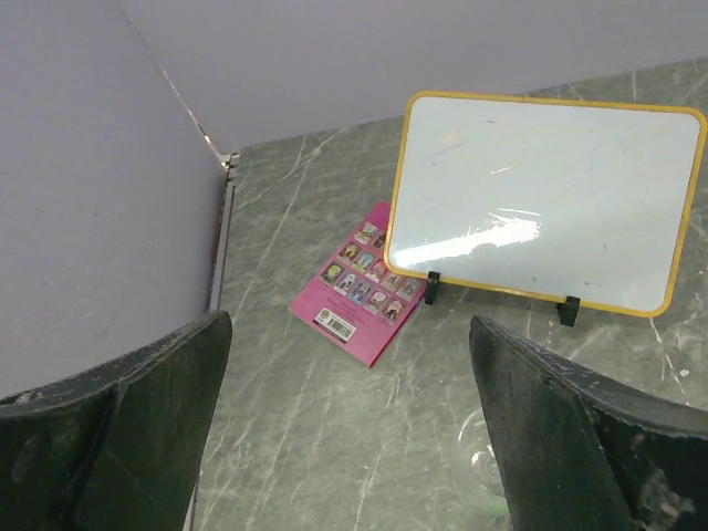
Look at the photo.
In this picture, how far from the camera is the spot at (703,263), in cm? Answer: ~47.5 cm
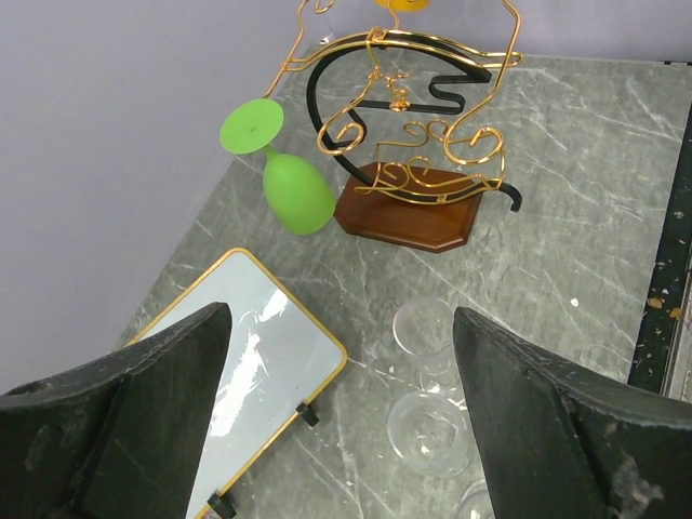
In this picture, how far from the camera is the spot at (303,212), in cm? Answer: ~54.0 cm
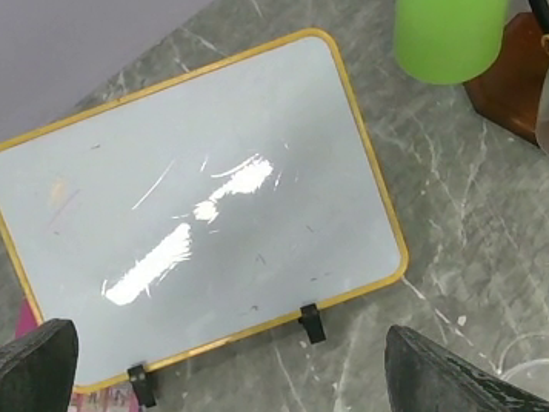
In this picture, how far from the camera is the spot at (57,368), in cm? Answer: ~13.2 cm
